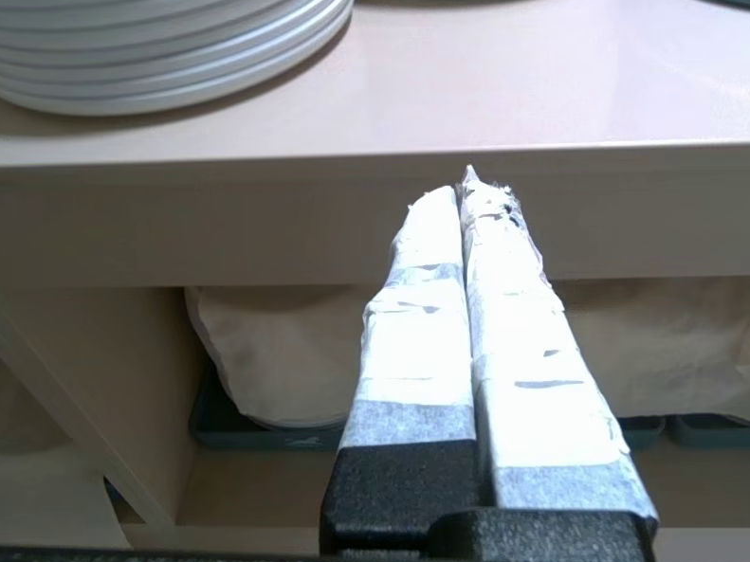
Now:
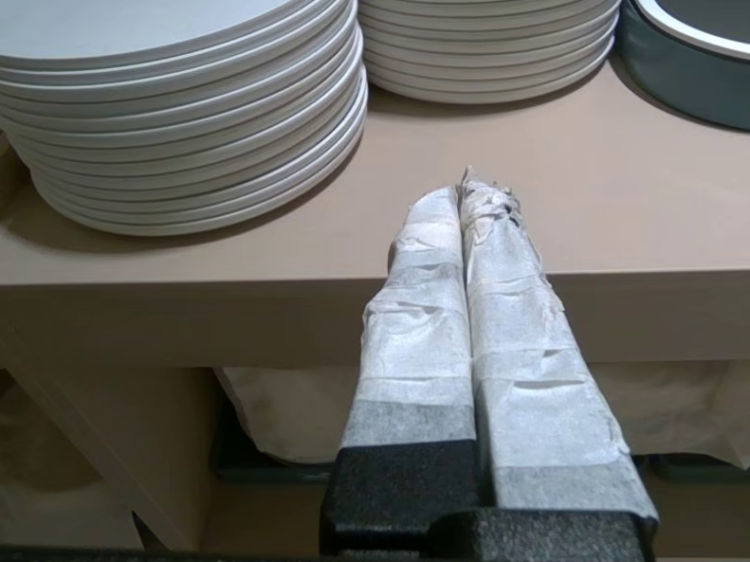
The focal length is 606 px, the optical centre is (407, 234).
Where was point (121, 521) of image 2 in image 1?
[92, 489]
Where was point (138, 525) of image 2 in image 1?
[111, 493]
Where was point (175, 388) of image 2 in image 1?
[149, 339]
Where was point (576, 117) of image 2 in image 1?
[592, 5]
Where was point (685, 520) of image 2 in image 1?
[702, 492]
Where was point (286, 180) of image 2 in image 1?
[257, 50]
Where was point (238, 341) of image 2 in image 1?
[202, 248]
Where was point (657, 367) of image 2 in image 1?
[678, 311]
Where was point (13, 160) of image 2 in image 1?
out of view
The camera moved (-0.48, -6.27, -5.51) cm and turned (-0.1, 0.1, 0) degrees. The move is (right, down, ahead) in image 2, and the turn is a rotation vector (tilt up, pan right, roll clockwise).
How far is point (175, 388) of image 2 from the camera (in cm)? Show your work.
Same point in image 1: (149, 339)
Lens distortion: small
Corrected for the turn = (149, 339) rotated by (0.1, -0.1, 0) degrees = (148, 338)
Parallax in y = 338 − 388 = -50 px
Pixels from centre = 338 − 234 = 104 px
Depth = (focal length × move down − pixels from centre × move ahead) ÷ parallax = (606 × (-6.27) − 104 × (-5.51)) ÷ (-50) = (-3799.62 − (-573.04)) ÷ (-50) = -3226.58 ÷ (-50) = 64.5 cm
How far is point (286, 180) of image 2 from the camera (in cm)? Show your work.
Same point in image 1: (257, 50)
Lens distortion: small
Corrected for the turn = (257, 50) rotated by (0.1, -0.1, 0) degrees = (256, 49)
Parallax in y = 49 − 180 = -131 px
Pixels from centre = 49 − 234 = -185 px
Depth = (focal length × move down − pixels from centre × move ahead) ÷ parallax = (606 × (-6.27) − (-185) × (-5.51)) ÷ (-131) = (-3799.62 − 1019.35) ÷ (-131) = -4818.97 ÷ (-131) = 36.8 cm
